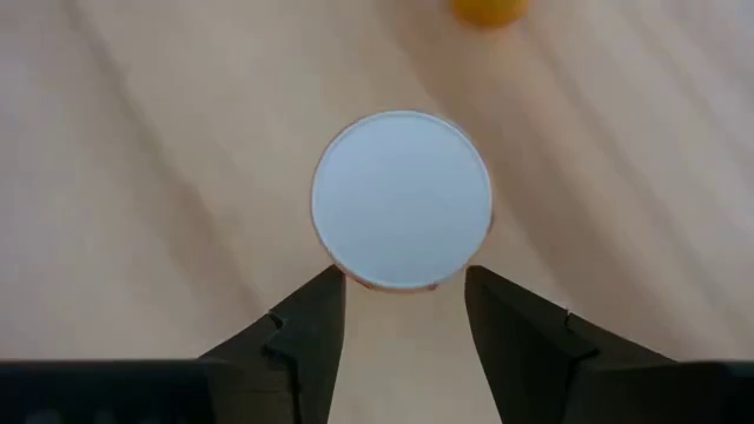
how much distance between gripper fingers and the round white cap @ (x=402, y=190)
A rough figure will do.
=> Around 3 centimeters to the round white cap @ (x=402, y=190).
